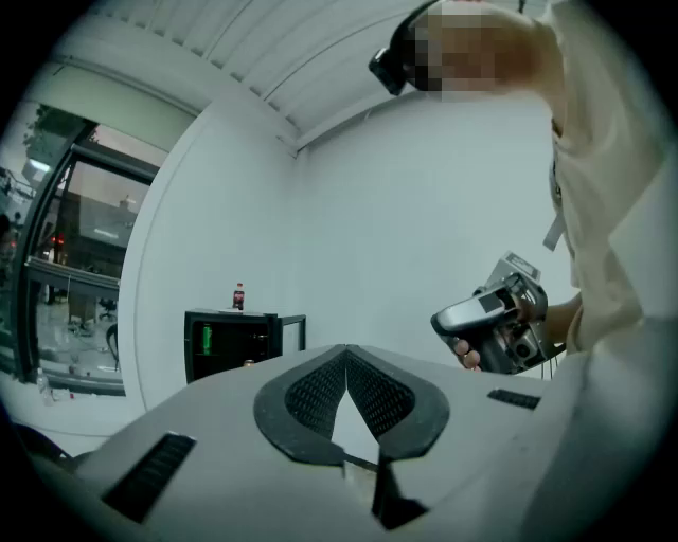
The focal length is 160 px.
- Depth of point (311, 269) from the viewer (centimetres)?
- 109.4cm.
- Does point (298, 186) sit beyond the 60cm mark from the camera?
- Yes.
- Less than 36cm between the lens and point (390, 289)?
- No.
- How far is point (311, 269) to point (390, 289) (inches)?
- 21.6in.
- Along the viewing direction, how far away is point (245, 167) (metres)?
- 1.023m.
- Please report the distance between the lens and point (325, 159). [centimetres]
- 129.9cm.
